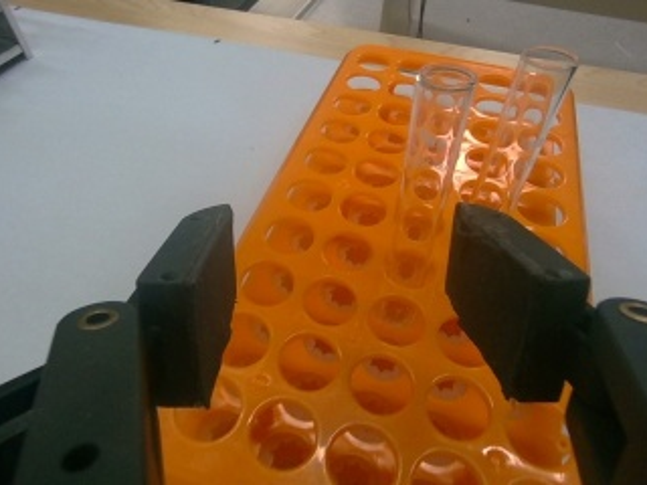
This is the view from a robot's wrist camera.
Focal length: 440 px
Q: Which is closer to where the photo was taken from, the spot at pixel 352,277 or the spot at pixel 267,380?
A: The spot at pixel 267,380.
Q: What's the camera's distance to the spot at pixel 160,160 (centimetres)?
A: Roughly 26.3 cm.
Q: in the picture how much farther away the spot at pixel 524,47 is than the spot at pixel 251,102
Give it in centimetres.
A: Roughly 147.1 cm.
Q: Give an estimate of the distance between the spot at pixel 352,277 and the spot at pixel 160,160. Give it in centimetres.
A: They're about 16.6 cm apart.
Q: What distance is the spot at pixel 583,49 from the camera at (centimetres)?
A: It's 178.5 cm away.
